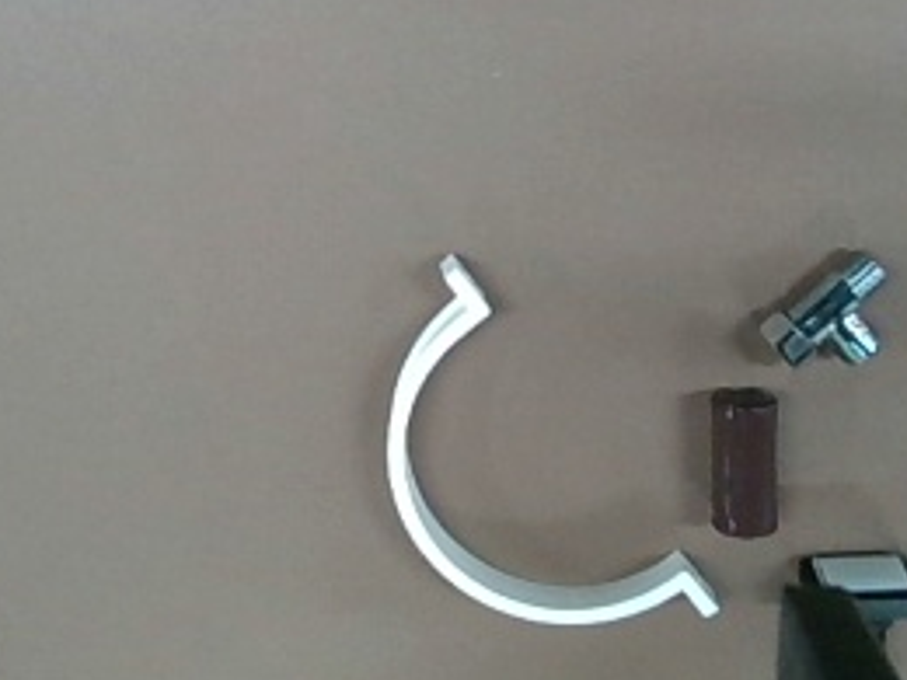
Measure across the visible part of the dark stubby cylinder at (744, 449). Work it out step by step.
Actual size ≈ 6.7 cm
Edge pixels: (744, 388), (744, 538)
Size in the image = 538 - 388 = 150 px
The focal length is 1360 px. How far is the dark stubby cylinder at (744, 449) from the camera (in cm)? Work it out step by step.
Depth = focal length · actual size / size in the image = 1360 · 6.7 / 150 = 60.7 cm
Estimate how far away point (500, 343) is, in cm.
60.9
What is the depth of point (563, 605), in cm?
61.1
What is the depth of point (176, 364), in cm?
60.9
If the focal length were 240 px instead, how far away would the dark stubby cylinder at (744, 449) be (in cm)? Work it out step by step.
Depth = focal length · actual size / size in the image = 240 · 6.7 / 150 = 10.7 cm
